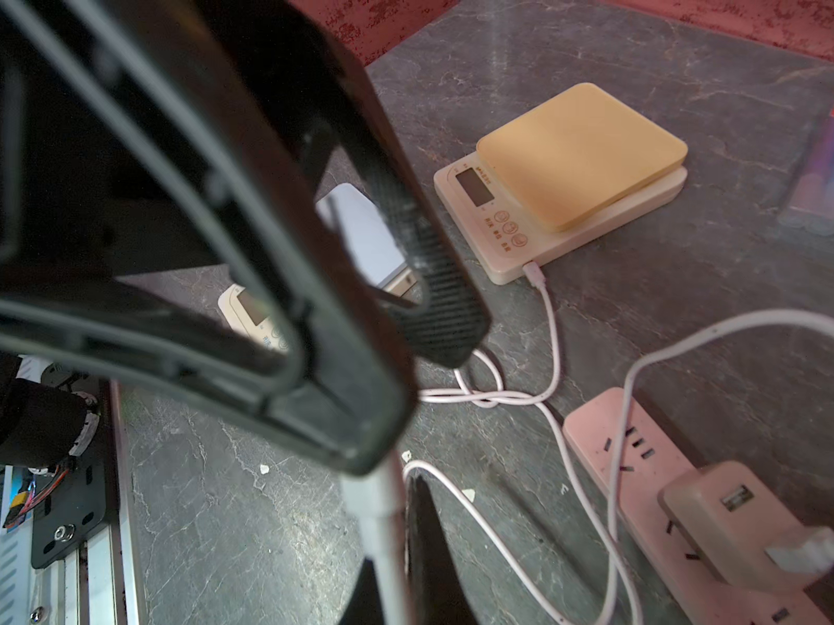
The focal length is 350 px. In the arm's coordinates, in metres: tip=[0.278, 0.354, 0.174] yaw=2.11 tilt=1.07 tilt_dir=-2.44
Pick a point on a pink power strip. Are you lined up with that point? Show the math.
Pink power strip: pixel (712, 602)
Going straight down, the gripper lands at: (468, 534)
Gap right in the image ≈ 0.113 m
Gap up in the image ≈ -0.026 m
Image right, in the arm's axes = (cos(yaw), sin(yaw)) = (cos(2.11), sin(2.11)) = (-0.513, 0.858)
Image up, in the arm's axes = (-sin(yaw), cos(yaw)) = (-0.858, -0.513)
Move = gap right * image right + gap up * image up = 0.113 * (-0.513, 0.858) + (-0.026) * (-0.858, -0.513) = (-0.036, 0.110) m
New position = tip + move = (0.278, 0.354) + (-0.036, 0.110) = (0.242, 0.464) m
Distance to move = sqrt((-0.036)^2 + 0.110^2) = 0.116 m
Lined up (within 0.02 m)? 0.116 >= 0.02, so no
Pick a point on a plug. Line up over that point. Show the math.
Plug: pixel (757, 548)
Going straight down, the gripper lands at: (468, 534)
Gap right in the image ≈ 0.118 m
Gap up in the image ≈ -0.007 m
Image right, in the arm's axes = (cos(yaw), sin(yaw)) = (cos(2.11), sin(2.11)) = (-0.513, 0.858)
Image up, in the arm's axes = (-sin(yaw), cos(yaw)) = (-0.858, -0.513)
Move = gap right * image right + gap up * image up = 0.118 * (-0.513, 0.858) + (-0.007) * (-0.858, -0.513) = (-0.055, 0.105) m
New position = tip + move = (0.278, 0.354) + (-0.055, 0.105) = (0.223, 0.459) m
Distance to move = sqrt((-0.055)^2 + 0.105^2) = 0.119 m
Lined up before the move (within 0.02 m)? 0.119 >= 0.02, so no
